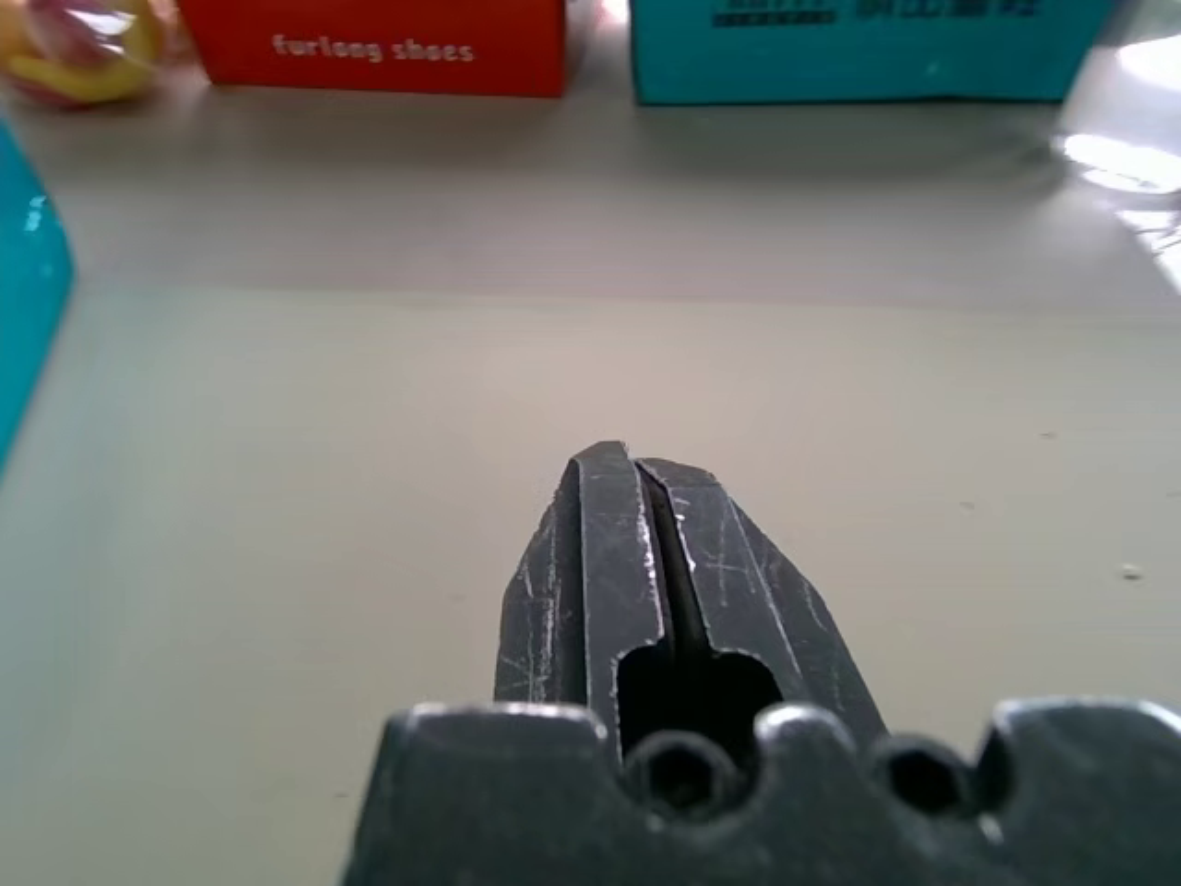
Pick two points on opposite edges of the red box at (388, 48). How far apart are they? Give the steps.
Physical size ≈ 13.8 cm
Edge pixels: (198, 48), (563, 48)
Apparent size = 563 - 198 = 365 px
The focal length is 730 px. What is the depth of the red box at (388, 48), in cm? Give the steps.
Depth = focal length · physical size / apparent size = 730 · 13.8 / 365 = 27.6 cm
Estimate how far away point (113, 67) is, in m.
0.262
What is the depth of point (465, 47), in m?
0.264
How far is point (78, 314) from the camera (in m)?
0.196
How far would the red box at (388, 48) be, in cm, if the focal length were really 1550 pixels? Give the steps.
Depth = focal length · physical size / apparent size = 1550 · 13.8 / 365 = 58.6 cm
